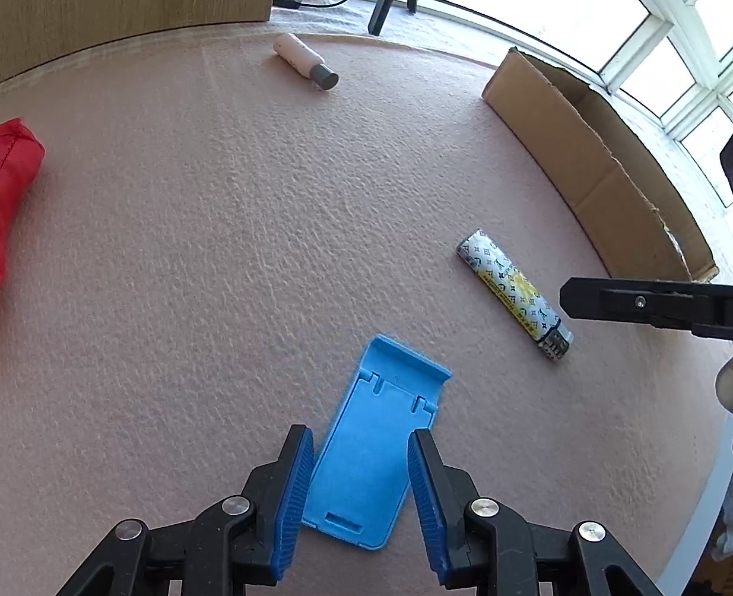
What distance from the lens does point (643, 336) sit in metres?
0.229

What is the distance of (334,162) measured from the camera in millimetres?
196

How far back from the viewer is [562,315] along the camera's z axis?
0.201 meters

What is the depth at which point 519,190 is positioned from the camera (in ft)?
0.813

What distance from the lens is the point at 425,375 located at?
148 mm

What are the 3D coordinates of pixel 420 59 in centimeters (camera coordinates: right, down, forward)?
(5.6, -24.9, 31.8)

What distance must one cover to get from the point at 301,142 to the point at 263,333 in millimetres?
120

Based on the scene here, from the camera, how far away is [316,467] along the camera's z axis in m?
0.116

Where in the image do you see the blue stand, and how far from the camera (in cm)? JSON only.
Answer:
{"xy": [371, 446], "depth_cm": 12.6}

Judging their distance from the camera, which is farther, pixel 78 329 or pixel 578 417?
pixel 578 417

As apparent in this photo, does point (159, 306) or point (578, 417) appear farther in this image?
point (578, 417)

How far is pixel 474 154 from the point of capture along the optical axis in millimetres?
250

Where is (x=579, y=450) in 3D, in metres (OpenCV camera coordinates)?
(0.116, 0.078, 0.160)

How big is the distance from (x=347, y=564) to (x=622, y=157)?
0.466m

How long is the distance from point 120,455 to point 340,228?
0.452 feet

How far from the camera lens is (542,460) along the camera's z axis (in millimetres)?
150

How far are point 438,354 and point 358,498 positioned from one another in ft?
0.236

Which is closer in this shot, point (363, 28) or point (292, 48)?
point (292, 48)
